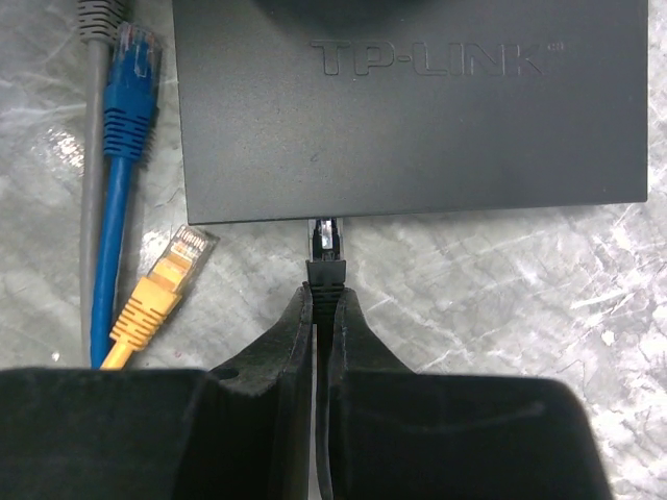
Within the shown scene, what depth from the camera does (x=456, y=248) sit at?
0.162 metres

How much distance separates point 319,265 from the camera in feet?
0.462

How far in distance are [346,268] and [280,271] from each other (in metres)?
0.025

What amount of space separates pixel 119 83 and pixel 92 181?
3.3cm

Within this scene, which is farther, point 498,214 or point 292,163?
point 498,214

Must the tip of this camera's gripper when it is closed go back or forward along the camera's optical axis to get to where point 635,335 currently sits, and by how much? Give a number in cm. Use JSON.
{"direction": "forward", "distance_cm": 2.8}

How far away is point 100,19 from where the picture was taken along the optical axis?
129 millimetres

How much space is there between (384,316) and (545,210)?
0.260ft

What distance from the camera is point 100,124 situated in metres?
0.134

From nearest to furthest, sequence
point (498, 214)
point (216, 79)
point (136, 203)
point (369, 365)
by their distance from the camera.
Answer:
1. point (369, 365)
2. point (216, 79)
3. point (136, 203)
4. point (498, 214)

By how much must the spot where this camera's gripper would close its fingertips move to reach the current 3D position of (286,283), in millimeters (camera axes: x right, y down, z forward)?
(-15, -5, 4)

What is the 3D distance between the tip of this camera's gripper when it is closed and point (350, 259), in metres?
0.018

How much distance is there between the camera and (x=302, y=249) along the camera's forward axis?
15.3 cm

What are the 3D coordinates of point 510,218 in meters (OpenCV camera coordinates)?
(0.068, -0.012, 0.165)

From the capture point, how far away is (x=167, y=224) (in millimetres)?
146

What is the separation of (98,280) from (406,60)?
0.121 metres

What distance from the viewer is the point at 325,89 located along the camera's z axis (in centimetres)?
12.7

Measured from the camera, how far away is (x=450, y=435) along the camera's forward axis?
31 mm

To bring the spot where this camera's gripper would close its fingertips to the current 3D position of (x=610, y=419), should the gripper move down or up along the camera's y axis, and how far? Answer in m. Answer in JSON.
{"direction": "down", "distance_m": 0.057}

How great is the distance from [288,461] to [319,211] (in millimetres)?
79

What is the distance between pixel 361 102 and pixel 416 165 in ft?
0.086

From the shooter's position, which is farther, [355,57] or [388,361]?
[355,57]

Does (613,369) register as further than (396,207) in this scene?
Yes

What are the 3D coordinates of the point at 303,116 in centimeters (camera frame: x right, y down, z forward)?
(-1.2, -4.1, 12.6)

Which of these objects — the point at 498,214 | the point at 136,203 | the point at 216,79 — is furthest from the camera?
the point at 498,214

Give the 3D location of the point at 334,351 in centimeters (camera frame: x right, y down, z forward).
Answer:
(-0.2, 2.3, 9.1)

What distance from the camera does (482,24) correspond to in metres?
0.133
